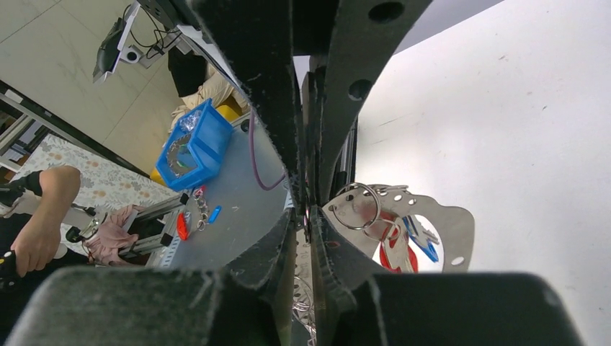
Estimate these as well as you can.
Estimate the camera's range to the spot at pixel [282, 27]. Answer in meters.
0.074 m
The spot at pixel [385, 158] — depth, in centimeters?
51.0 cm
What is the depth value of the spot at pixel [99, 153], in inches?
94.2 in
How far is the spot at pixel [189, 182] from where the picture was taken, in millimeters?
858 mm
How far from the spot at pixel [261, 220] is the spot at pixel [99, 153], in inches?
92.6 in
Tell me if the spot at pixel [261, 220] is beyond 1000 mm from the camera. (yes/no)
no
